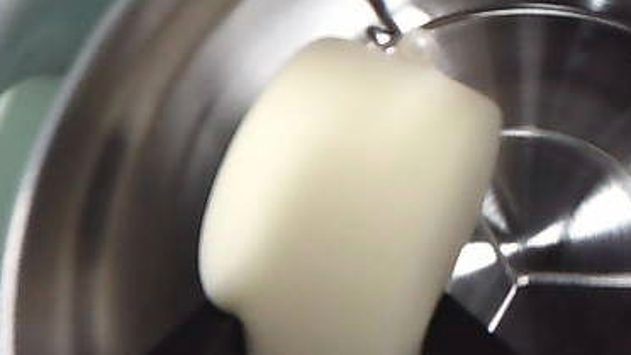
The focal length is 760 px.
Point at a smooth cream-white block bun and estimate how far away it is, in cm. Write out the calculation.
Location: (355, 172)
Edges: (208, 207), (445, 284)
Span in the image = sqrt((445 - 208)^2 + (284 - 207)^2) = 249 px
Actual span: about 3.7 cm
Depth = focal length * actual span / span in the image = 760 * 3.7 / 249 = 11.3 cm
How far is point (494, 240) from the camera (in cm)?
16.5
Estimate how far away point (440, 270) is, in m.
0.104
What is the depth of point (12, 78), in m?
0.150
